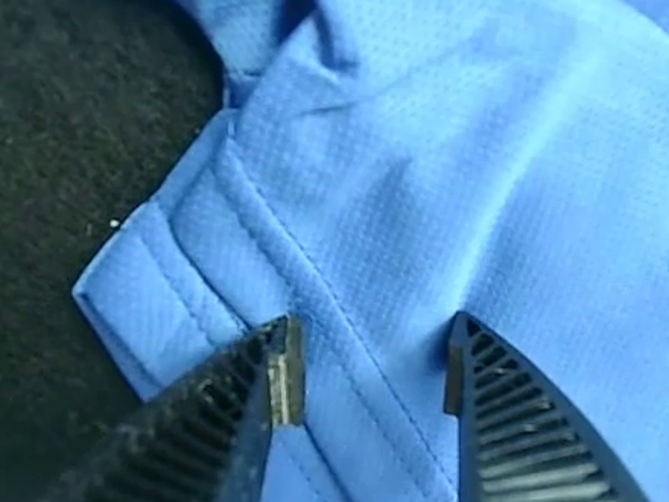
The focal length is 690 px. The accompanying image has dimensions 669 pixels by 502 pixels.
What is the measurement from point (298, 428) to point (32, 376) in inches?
1.98

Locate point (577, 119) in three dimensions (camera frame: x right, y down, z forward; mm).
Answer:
(43, -23, 123)

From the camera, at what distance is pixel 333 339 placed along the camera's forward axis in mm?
126

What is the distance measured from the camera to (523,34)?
0.116 m

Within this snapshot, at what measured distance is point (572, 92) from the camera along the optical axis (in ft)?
0.396

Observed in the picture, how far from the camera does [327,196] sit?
11.7cm

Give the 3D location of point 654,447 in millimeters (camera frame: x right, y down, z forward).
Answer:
(66, 41, 147)

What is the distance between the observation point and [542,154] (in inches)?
4.85

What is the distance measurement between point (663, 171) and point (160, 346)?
0.097m

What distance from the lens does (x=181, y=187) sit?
0.117 m

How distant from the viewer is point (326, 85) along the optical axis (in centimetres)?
10.9

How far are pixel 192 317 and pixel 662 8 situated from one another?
0.098m

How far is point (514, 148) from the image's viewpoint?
12.1 centimetres

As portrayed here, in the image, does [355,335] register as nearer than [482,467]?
No

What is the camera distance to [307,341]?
0.126m

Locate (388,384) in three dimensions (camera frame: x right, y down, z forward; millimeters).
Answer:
(10, 25, 129)

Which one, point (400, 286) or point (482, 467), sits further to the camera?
point (400, 286)

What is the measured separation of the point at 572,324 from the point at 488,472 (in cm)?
5.3

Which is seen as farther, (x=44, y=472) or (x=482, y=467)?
(x=44, y=472)

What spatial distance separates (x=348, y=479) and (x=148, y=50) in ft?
0.286

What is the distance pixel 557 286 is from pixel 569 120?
31mm
